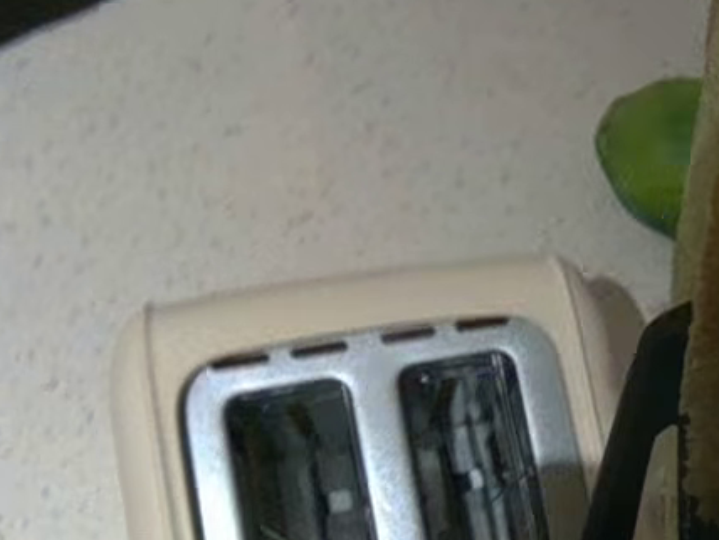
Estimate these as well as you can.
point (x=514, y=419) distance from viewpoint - 27 cm.
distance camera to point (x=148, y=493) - 27 cm.
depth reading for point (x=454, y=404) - 27 cm.
